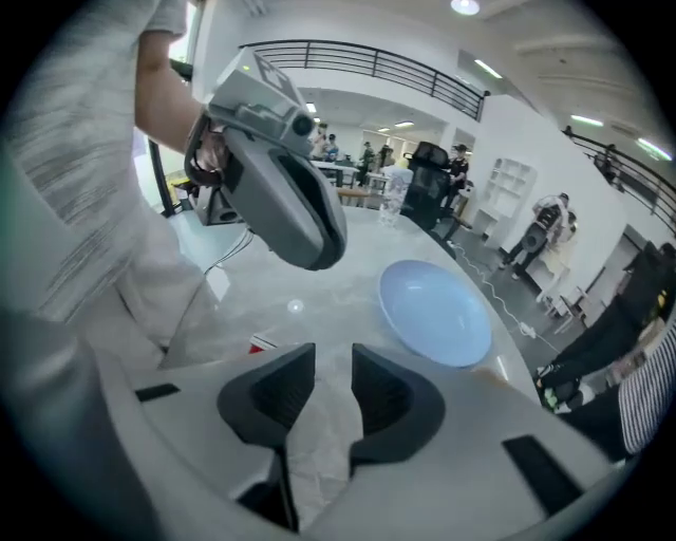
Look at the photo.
Q: Compare the depth of the cup at 263,346 and the point at 367,252; which is closer to the camera?
Options: the point at 367,252 | the cup at 263,346
A: the cup at 263,346
Q: Give me the range from the camera to the plate at 435,312.
Options: 43.5 centimeters | 28.8 centimeters
A: 28.8 centimeters
Q: how much behind the point at 350,403 is the point at 457,295
Options: 14.8 centimeters | 65.8 centimeters | 31.2 centimeters
A: 14.8 centimeters
Q: Work out whether the point at 277,141 or the point at 375,256 is the more distant one.
Options: the point at 277,141 | the point at 375,256
A: the point at 375,256
Q: Estimate the camera's range to the point at 294,199.
Options: 5.0 centimeters | 9.5 centimeters | 2.7 centimeters
A: 9.5 centimeters
Q: depth from camera for the point at 241,268
Options: 66.0 centimeters | 14.8 centimeters | 139.3 centimeters | 31.2 centimeters
A: 31.2 centimeters
